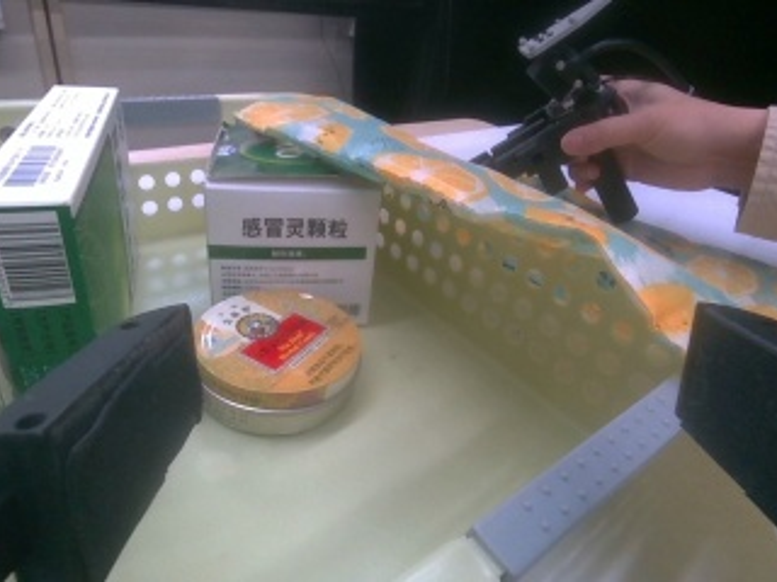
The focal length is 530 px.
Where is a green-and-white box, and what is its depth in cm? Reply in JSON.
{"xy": [290, 209], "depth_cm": 22.9}
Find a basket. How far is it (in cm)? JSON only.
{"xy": [338, 503], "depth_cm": 18.7}
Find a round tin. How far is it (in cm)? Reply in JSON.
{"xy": [278, 335], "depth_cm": 22.1}
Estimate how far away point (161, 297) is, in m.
0.28
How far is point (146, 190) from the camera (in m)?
0.30
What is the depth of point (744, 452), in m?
0.08
